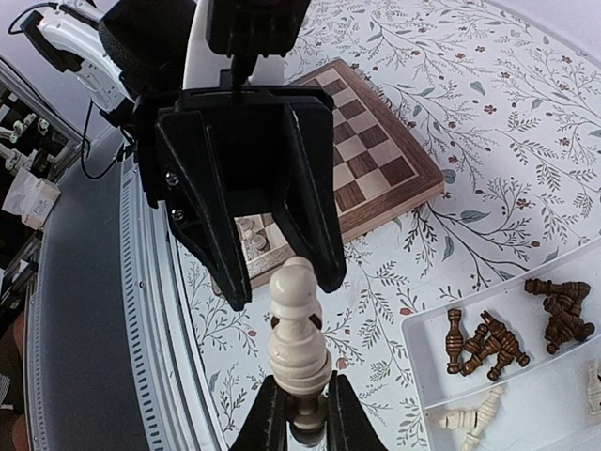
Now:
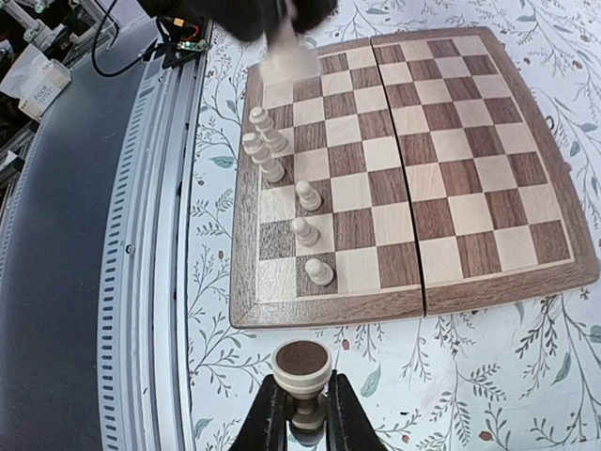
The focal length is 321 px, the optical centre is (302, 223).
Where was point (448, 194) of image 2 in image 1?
hidden
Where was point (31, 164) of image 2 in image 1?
[45, 264]
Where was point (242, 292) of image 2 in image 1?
hidden
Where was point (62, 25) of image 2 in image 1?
[35, 151]
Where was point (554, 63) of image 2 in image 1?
[396, 60]
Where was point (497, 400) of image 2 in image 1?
[403, 284]
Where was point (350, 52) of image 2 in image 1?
hidden
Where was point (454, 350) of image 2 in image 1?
[359, 262]
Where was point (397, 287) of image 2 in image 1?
hidden
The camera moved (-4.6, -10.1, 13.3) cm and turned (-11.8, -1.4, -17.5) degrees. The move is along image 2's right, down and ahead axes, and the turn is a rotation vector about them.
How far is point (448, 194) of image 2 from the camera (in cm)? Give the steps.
Same point in image 1: hidden, so can't triangulate
Estimated depth ≈ 22.0 cm
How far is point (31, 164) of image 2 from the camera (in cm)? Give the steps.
Same point in image 1: (45, 264)
Lens distortion: too large to triangulate
Estimated depth ≈ 50.2 cm
